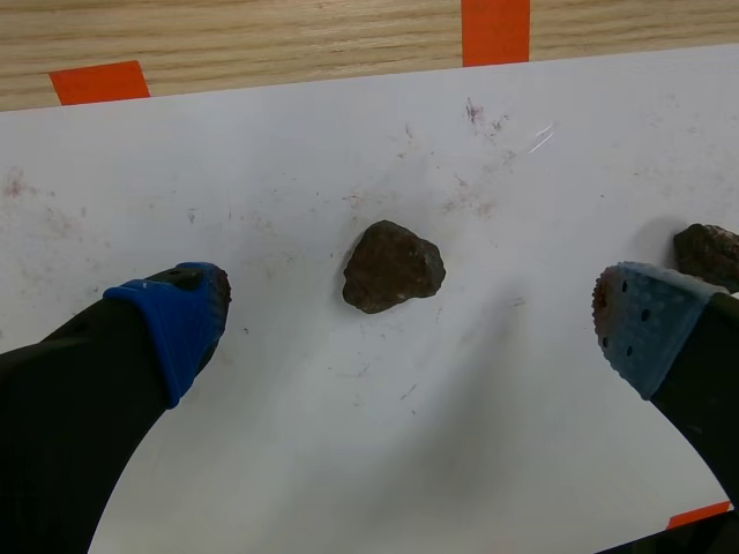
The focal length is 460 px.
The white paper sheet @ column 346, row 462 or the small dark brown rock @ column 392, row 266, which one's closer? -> The small dark brown rock
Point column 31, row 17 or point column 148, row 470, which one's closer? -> Point column 31, row 17
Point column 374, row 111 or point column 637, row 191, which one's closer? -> Point column 374, row 111
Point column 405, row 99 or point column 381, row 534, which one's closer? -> Point column 405, row 99
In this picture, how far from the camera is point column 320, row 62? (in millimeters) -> ~117 mm
